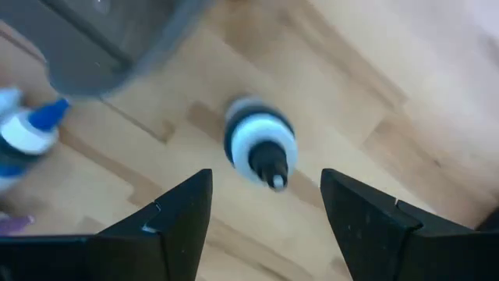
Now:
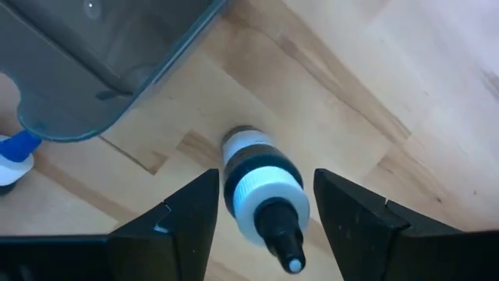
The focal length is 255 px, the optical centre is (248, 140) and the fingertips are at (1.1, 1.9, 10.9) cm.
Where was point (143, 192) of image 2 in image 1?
[155, 160]
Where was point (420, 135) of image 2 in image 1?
[417, 101]
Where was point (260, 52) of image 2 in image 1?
[259, 25]
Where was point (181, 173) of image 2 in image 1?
[190, 142]
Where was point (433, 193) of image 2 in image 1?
[431, 157]
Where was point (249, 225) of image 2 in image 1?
[244, 164]
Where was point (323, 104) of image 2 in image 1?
[322, 74]
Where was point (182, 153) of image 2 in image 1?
[189, 122]
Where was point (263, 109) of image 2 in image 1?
[264, 79]
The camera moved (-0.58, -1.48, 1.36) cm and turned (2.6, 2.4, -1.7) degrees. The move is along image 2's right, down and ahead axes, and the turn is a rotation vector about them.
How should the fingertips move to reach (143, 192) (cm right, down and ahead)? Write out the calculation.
Same point in image 1: (155, 160)
Lens distortion: small
With the camera's turn undone = (155, 160) rotated by (-2.6, -2.4, 1.7) degrees = (142, 169)
Parallax in y = 169 - 192 = -23 px
Pixels from centre = 169 - 140 = 29 px
Depth = (focal length * move down - pixels from centre * move ahead) / parallax = (255 * (-1.48) - 29 * 1.36) / (-23) = (-377.4 - 39.44) / (-23) = -416.84 / (-23) = 18.1 cm
Right of the camera = (x - centre x) * depth / focal length = (143 - 248) * 18.1 / 255 = -7.5 cm
Down from the camera = (y - centre y) * depth / focal length = (192 - 140) * 18.1 / 255 = 3.7 cm
Offset = (right, down, depth) - fingertips = (-7.5, 3.7, 18.1) - (1.1, 1.9, 10.9) = (-8.6, 1.8, 7.2) cm
Would closing now pinch that exact spot? no
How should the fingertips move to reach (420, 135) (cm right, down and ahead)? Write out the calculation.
Same point in image 1: (417, 101)
Lens distortion: small
With the camera's turn undone = (417, 101) rotated by (-2.6, -2.4, 1.7) degrees = (402, 118)
Parallax in x = 402 - 420 = -18 px
Pixels from centre = 402 - 248 = 154 px
Depth = (focal length * move right - pixels from centre * move ahead) / parallax = (255 * (-0.58) - 154 * 1.36) / (-18) = (-147.9 - 209.44) / (-18) = -357.34 / (-18) = 19.9 cm
Right of the camera = (x - centre x) * depth / focal length = (420 - 248) * 19.9 / 255 = 13.4 cm
Down from the camera = (y - centre y) * depth / focal length = (135 - 140) * 19.9 / 255 = -0.4 cm
Offset = (right, down, depth) - fingertips = (13.4, -0.4, 19.9) - (1.1, 1.9, 10.9) = (12.3, -2.3, 9.0) cm
Would closing now pinch that exact spot? no
